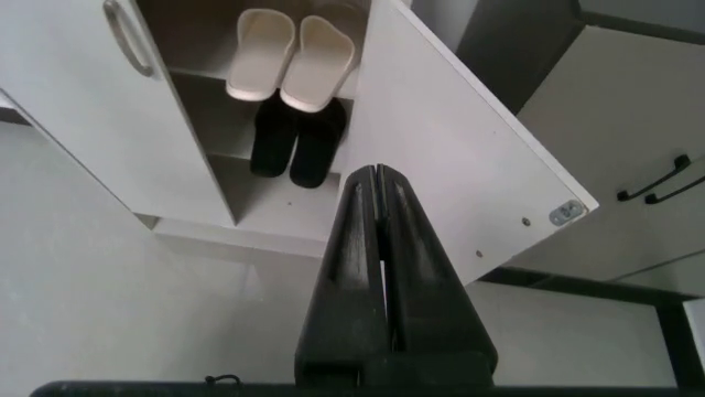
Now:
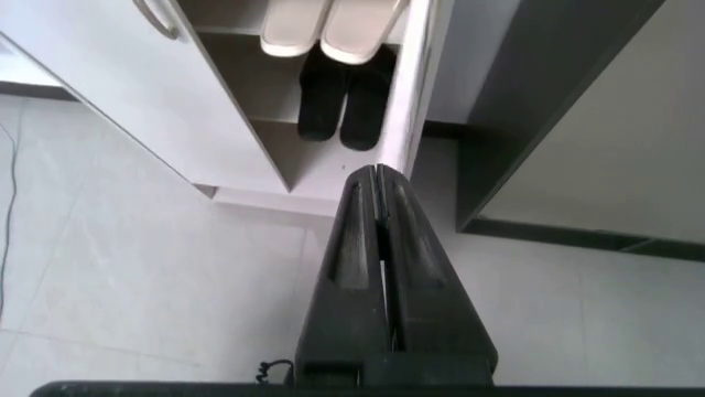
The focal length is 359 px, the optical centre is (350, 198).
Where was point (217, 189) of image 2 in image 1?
[159, 219]
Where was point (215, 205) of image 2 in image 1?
[155, 237]
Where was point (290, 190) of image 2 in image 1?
[236, 222]
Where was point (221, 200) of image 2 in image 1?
[163, 231]
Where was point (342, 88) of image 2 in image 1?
[293, 133]
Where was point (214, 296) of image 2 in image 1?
[146, 332]
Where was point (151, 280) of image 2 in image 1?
[74, 316]
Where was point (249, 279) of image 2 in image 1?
[186, 314]
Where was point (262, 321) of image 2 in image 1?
[197, 358]
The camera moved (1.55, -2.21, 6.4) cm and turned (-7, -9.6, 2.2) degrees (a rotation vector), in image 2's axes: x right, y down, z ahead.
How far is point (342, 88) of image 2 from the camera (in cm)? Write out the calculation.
In image 1: (293, 133)
Lens distortion: small
With the camera's turn undone = (293, 133) rotated by (7, 9.6, -2.2) degrees = (350, 89)
Parallax in x = 350 - 342 = 8 px, too small to triangulate
Estimated depth: about 69.4 cm
